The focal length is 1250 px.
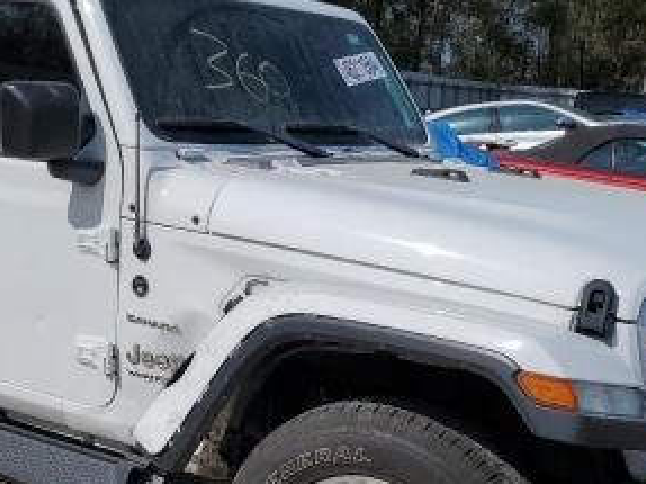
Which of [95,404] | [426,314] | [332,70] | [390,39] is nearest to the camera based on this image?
[426,314]

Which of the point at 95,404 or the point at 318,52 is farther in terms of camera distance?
the point at 318,52

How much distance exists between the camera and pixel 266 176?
359cm

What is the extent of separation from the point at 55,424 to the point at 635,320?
6.17ft

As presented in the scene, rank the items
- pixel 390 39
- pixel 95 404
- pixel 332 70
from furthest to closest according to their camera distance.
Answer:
1. pixel 390 39
2. pixel 332 70
3. pixel 95 404

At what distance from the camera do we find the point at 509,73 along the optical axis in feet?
146

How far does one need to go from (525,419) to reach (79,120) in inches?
62.1

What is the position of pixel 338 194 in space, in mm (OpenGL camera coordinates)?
(40, 125, -3427)

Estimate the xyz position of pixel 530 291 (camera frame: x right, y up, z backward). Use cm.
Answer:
(49, -12, -304)

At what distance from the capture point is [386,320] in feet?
10.1

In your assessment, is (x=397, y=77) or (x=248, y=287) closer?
(x=248, y=287)

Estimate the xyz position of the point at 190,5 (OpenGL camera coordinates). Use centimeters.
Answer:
(-44, 77, -415)

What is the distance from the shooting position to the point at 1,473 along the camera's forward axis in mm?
3907

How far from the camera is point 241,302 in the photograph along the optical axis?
3.38 metres

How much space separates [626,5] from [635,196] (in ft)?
143

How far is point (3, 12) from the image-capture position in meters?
4.04

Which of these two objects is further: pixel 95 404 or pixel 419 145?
pixel 419 145

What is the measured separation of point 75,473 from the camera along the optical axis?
12.1 ft

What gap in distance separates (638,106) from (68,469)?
62.9ft

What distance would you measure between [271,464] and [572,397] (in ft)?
2.70

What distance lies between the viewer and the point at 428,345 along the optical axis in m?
3.03

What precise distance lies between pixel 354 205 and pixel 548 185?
1096 millimetres

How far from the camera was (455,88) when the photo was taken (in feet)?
98.1
